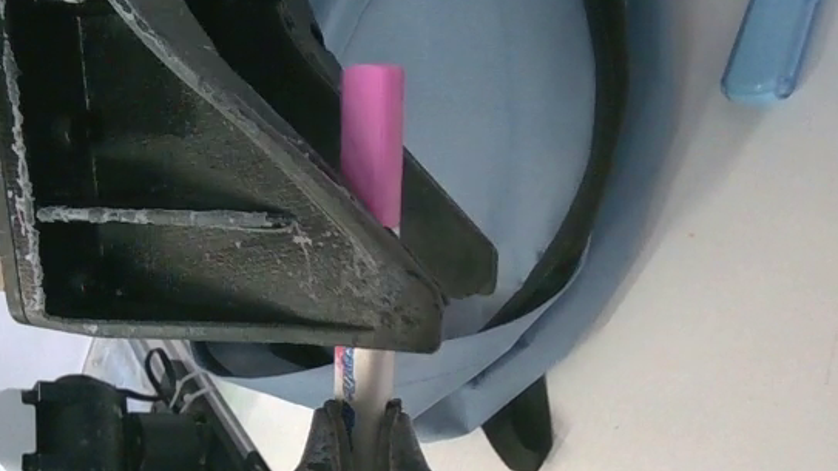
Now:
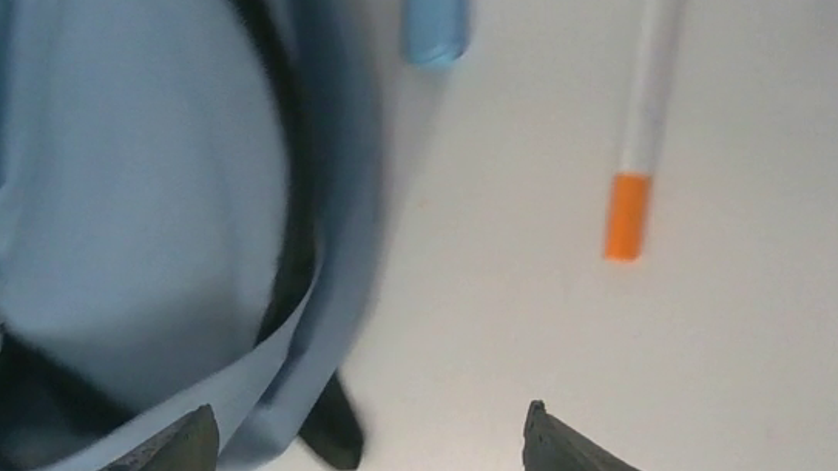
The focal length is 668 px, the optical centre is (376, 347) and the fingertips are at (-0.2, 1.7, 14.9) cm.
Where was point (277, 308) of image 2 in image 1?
[523, 297]
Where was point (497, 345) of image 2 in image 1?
[730, 400]
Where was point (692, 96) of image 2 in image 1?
out of view
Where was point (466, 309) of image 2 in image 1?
[707, 354]
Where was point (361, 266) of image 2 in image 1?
[607, 279]
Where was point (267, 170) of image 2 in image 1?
[564, 163]
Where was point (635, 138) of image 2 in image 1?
out of view
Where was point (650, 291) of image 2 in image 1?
out of view
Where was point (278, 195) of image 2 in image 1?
[567, 189]
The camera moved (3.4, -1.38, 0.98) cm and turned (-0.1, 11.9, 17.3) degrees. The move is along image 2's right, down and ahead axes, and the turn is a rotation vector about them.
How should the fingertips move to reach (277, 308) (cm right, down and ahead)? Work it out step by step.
Match in image 1: (523, 297)
Lens distortion: small
Without the rotation = (523, 297) rotated by (0.1, -11.9, -17.3) degrees = (363, 277)
Disparity in x = 363 - 277 = 86 px
Pixels from centre = 363 - 376 = -13 px
Depth = (focal length * move right - pixels from centre * move ahead) / disparity = (668 * 3.4 - (-13) * 0.98) / 86 = (2271.2 - (-12.74)) / 86 = 2283.94 / 86 = 26.6 cm
Right of the camera = (x - centre x) * depth / focal length = (277 - 376) * 26.6 / 668 = -3.9 cm
Down from the camera = (y - centre y) * depth / focal length = (308 - 347) * 26.6 / 668 = -1.6 cm
From the fingertips = (right, down, depth) - fingertips = (-3.9, -1.6, 26.6) - (-0.2, 1.7, 14.9) = (-3.7, -3.3, 11.7) cm
Would closing now pinch that exact spot? no
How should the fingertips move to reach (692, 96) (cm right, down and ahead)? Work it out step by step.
Match in image 1: out of view, so can't triangulate
Depth by eye ≈ 22.4 cm
Right of the camera = (x - centre x) * depth / focal length = (692 - 376) * 22.4 / 668 = 10.6 cm
Down from the camera = (y - centre y) * depth / focal length = (96 - 347) * 22.4 / 668 = -8.4 cm
From the fingertips = (right, down, depth) - fingertips = (10.6, -8.4, 22.4) - (-0.2, 1.7, 14.9) = (10.8, -10.1, 7.5) cm
Would closing now pinch that exact spot? no
